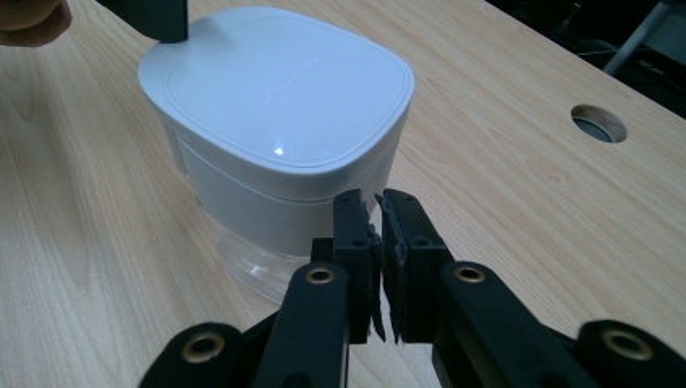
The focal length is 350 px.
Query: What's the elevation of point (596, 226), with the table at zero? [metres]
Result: About 0.000 metres
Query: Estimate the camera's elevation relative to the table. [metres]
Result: About 0.191 metres
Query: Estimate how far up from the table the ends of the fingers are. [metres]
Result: About 0.097 metres
